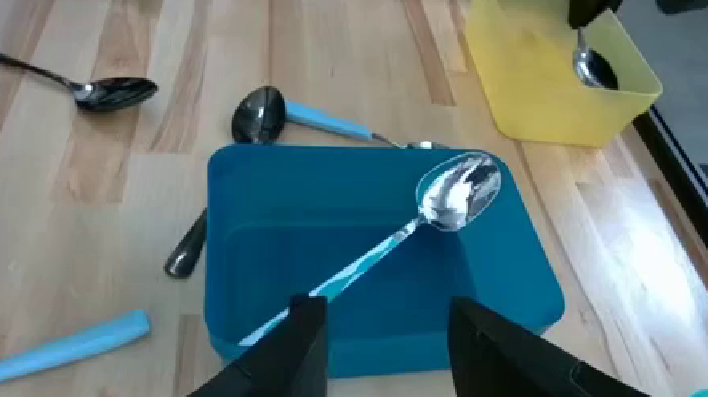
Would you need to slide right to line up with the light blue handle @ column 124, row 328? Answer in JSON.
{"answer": false}
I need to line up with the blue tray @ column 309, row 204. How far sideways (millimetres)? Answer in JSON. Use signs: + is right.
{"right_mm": -38}
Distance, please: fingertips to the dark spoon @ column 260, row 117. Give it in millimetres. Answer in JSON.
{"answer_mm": 300}
